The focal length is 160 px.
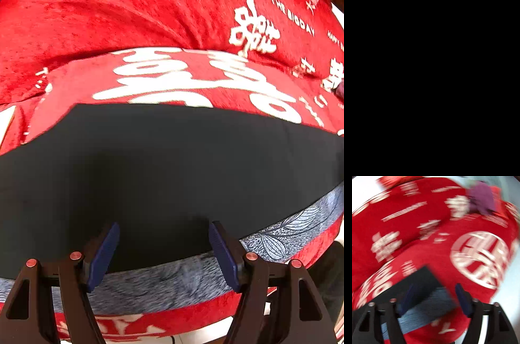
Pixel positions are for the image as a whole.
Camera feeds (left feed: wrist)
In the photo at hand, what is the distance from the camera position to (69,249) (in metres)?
0.104

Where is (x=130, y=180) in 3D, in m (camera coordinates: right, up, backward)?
(-0.034, -0.007, -0.131)

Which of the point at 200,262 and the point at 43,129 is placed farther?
the point at 43,129

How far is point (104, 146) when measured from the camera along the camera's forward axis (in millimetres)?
140

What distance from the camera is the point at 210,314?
0.400 feet

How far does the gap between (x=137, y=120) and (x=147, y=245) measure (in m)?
0.114

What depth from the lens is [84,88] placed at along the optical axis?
22.3cm

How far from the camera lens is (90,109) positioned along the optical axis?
0.153m

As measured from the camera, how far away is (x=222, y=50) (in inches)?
13.75

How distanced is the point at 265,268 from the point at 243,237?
65mm

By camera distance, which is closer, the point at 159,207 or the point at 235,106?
the point at 159,207

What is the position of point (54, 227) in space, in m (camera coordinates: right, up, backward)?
(-0.101, -0.047, -0.109)

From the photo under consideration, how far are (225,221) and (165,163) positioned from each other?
0.233 ft

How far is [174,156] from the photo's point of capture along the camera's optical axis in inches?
5.67

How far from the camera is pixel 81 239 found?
4.28 inches

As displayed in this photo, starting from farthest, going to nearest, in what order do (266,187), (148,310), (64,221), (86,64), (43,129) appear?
1. (86,64)
2. (43,129)
3. (266,187)
4. (64,221)
5. (148,310)

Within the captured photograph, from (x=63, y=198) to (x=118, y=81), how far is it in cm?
20.6
